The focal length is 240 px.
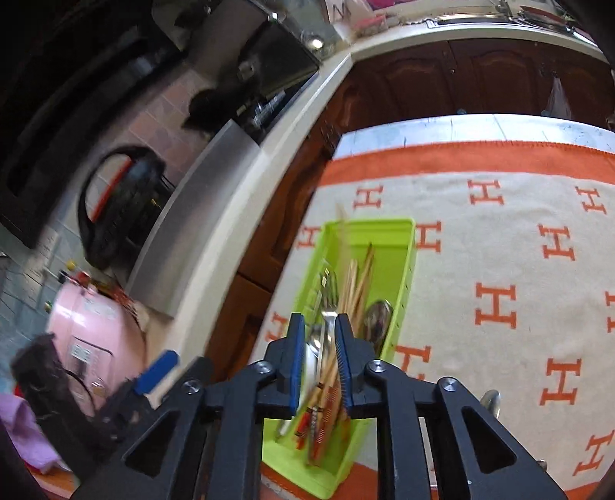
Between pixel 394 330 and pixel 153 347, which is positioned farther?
pixel 153 347

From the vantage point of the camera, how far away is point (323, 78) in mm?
514

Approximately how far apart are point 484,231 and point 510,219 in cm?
4.2

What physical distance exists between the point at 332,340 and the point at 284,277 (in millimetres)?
146

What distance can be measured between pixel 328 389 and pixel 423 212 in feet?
0.80

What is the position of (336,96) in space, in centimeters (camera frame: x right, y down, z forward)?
(5.3, -47.8, 54.7)

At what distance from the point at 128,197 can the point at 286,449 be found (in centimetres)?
48.8

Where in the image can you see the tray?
(404,239)

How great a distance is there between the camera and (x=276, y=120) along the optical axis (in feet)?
1.57

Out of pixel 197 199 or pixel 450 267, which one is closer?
pixel 450 267

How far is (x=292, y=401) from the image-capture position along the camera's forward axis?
67 mm

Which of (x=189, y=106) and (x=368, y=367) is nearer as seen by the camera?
(x=368, y=367)

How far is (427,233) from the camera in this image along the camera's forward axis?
0.871 ft

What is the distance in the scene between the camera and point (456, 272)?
0.23 meters

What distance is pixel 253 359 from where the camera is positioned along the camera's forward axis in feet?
1.05

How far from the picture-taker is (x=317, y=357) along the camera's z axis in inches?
9.72

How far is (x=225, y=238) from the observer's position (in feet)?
1.06

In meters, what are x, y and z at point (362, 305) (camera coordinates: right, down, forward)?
(0.049, 0.046, 0.251)
